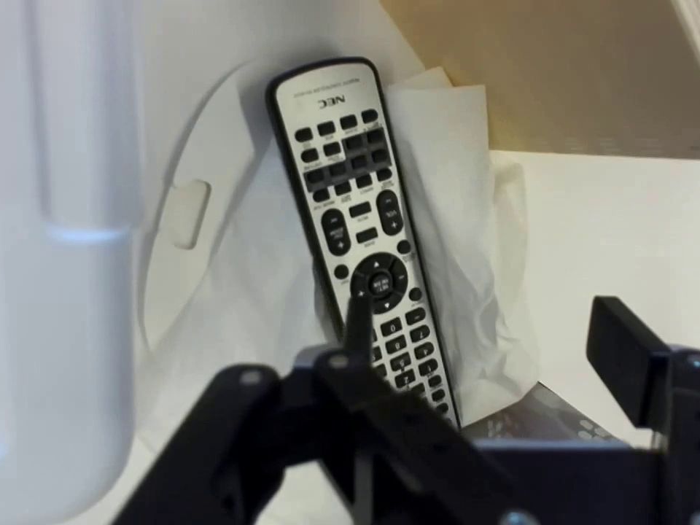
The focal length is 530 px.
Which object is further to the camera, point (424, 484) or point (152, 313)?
point (152, 313)

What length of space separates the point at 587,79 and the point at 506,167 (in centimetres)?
9.8

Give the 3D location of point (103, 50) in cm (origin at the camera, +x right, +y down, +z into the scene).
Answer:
(-5.0, -4.3, 11.3)

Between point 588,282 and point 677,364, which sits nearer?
point 677,364

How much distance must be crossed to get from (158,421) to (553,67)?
22.5cm

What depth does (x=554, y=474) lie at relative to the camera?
0.087m

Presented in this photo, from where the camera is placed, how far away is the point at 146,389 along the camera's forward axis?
247 millimetres

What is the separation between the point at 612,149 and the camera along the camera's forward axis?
0.639 feet

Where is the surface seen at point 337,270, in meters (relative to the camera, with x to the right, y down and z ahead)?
(-0.005, 0.003, 0.242)

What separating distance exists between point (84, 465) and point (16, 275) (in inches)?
1.83

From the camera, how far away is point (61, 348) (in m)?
0.121

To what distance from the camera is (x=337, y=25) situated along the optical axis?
0.244 meters

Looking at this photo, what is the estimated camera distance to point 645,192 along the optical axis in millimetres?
325

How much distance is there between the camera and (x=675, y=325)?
0.361 meters

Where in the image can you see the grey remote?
(368, 212)

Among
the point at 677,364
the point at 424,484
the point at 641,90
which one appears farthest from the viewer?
the point at 641,90

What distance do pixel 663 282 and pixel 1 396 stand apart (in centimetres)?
36.6

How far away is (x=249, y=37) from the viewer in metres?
0.234
